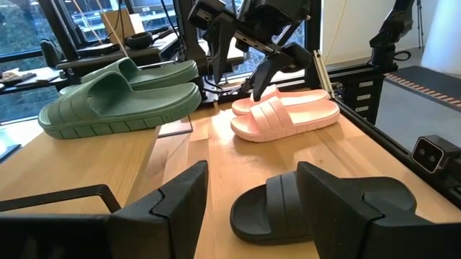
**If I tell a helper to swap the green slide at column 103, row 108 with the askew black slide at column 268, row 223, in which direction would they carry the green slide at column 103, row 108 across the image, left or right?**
Right

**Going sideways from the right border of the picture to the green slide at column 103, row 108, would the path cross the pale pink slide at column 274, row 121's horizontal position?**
Yes

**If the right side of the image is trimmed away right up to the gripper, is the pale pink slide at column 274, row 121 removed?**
Yes

